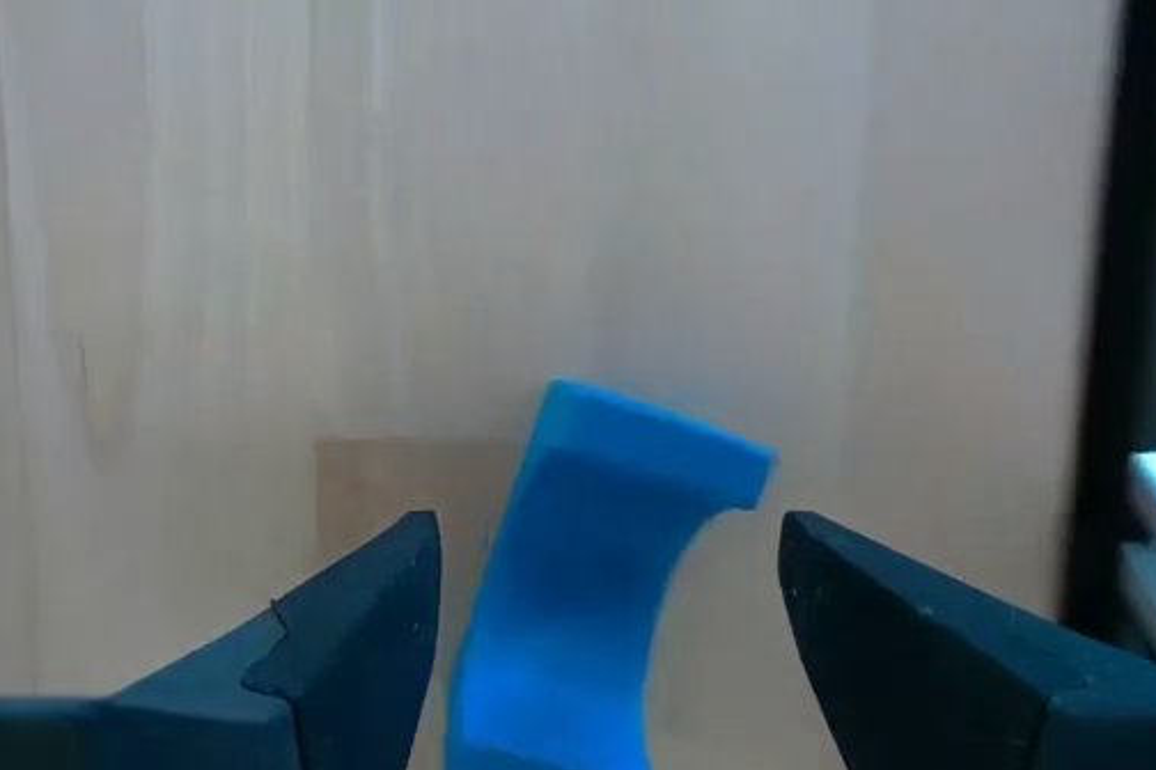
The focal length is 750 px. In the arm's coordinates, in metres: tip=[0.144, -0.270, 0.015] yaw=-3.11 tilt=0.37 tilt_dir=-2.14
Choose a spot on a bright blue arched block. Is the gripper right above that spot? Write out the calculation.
Bright blue arched block: pixel (581, 571)
Spot straight below the gripper: (586, 540)
Gap right in the image ~ 0.000 m
Gap up in the image ~ -0.005 m
Image right, in the arm's axes = (cos(yaw), sin(yaw)) = (cos(-3.11), sin(-3.11)) = (-1.000, -0.032)
Image up, in the arm's axes = (-sin(yaw), cos(yaw)) = (0.032, -1.000)
Move = gap right * image right + gap up * image up = 0.000 * (-1.000, -0.032) + (-0.005) * (0.032, -1.000) = (0.000, 0.005) m
Goal = tip + move = (0.144, -0.270) + (0.000, 0.005) = (0.144, -0.265) m
Length of the move = sqrt(0.000**2 + 0.005**2) = 0.005 m
Lined up (within 0.02 m)? 0.005 < 0.02, so yes
